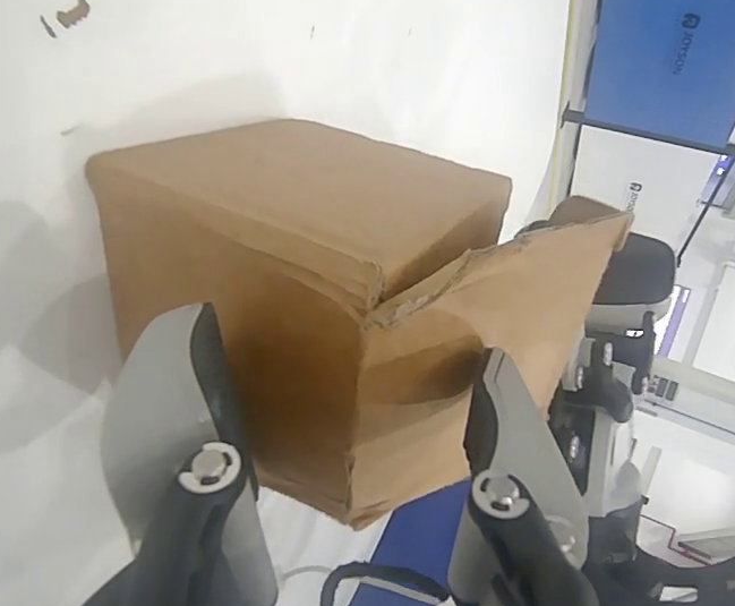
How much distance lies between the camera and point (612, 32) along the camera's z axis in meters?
3.357

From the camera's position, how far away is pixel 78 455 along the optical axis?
0.153 m

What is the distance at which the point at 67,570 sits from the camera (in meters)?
0.161

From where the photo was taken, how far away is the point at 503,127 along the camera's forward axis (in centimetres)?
44.9

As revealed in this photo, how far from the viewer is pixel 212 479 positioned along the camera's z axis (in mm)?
79

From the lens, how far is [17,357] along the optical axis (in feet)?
0.418

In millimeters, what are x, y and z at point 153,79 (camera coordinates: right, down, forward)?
(-53, -55, 140)

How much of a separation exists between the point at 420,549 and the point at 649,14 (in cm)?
352.4

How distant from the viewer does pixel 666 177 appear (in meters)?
4.081

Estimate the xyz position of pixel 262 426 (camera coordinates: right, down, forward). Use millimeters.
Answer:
(-24, 28, 123)

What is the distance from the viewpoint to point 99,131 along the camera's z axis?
0.131 metres

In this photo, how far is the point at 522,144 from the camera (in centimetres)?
52.8

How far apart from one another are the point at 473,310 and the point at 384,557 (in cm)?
53.1

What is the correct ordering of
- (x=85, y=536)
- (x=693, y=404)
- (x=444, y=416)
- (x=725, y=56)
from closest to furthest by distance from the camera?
(x=444, y=416) → (x=85, y=536) → (x=725, y=56) → (x=693, y=404)

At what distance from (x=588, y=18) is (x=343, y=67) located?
3812 mm

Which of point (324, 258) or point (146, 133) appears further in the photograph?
point (146, 133)

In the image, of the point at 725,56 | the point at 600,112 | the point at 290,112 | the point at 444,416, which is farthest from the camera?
the point at 600,112

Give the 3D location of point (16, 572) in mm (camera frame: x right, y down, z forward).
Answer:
(-100, 76, 143)

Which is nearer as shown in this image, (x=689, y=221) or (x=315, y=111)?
(x=315, y=111)

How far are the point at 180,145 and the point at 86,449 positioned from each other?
0.091m

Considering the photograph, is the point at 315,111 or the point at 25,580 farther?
the point at 315,111

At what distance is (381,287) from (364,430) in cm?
3.2

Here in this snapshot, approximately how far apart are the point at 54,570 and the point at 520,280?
0.161m
